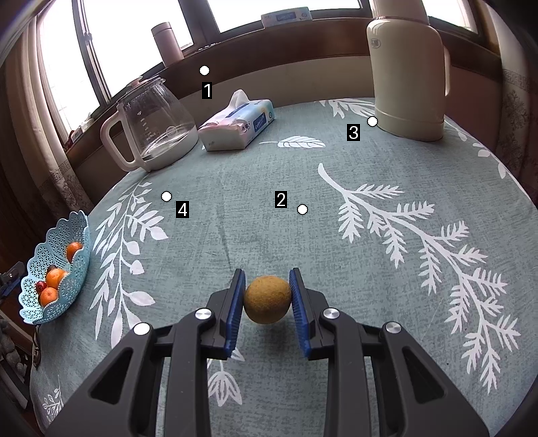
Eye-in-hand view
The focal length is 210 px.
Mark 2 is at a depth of 187 mm.
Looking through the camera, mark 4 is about 277 mm away.
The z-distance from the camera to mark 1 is 442 mm.
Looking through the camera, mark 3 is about 296 mm away.
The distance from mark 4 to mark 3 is 360 mm.
